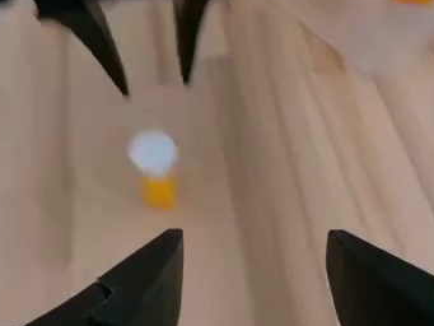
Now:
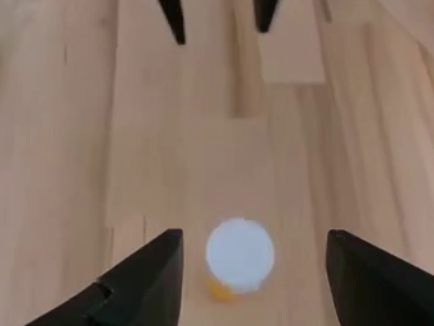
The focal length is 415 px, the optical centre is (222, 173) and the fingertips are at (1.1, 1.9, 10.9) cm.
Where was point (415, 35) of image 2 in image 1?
[296, 15]
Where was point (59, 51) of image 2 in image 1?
[24, 53]
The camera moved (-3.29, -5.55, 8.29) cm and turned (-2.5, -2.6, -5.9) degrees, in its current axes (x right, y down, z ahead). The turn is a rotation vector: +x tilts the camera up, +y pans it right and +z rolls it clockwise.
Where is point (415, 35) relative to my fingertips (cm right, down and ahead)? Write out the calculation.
Match in image 1: (296, 15)
Lens distortion: small
With the camera's turn undone = (296, 15) rotated by (2.5, 2.6, 5.9) degrees = (334, 2)
Parallax in x = 334 - 415 = -81 px
Pixels from centre = 334 - 222 = 112 px
Depth = (focal length · move right - pixels from centre · move ahead) / parallax = (415 · (-3.29) - 112 · 8.29) / (-81) = (-1365.35 - 928.48) / (-81) = -2293.83 / (-81) = 28.3 cm
Right of the camera ≈ 13.3 cm
Down from the camera ≈ -9.6 cm
Offset = (right, down, depth) - fingertips = (13.3, -9.6, 28.3) - (1.1, 1.9, 10.9) = (12.2, -11.5, 17.4) cm
Between the fingers? no
